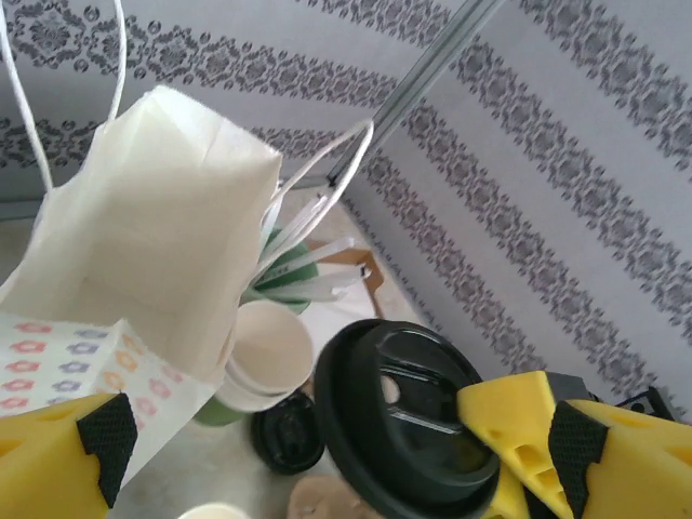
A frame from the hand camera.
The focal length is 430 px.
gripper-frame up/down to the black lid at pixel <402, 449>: Down 2in
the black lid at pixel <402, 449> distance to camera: 6in
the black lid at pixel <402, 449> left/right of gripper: Right
